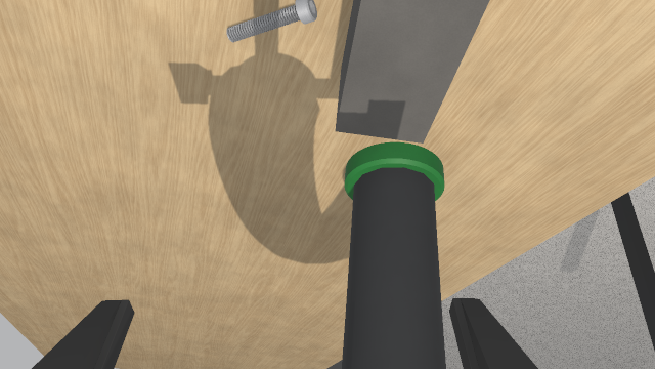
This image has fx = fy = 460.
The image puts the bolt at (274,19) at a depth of 0.283 metres.
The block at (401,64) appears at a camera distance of 0.243 metres.
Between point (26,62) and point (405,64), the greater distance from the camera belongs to point (26,62).
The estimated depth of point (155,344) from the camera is 1.108 metres.
